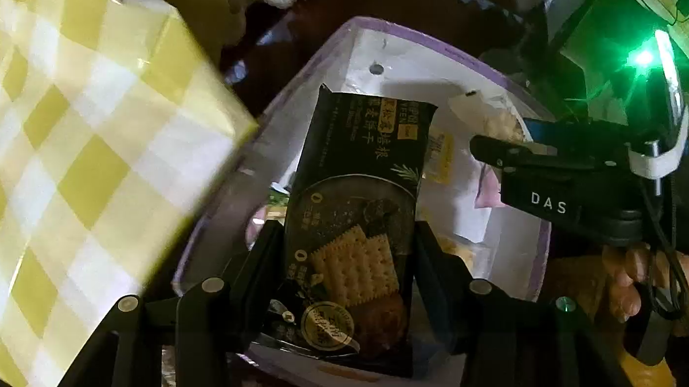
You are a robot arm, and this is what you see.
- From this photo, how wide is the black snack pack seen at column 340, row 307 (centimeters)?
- about 4.7 cm
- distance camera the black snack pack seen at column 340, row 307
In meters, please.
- about 0.091 m
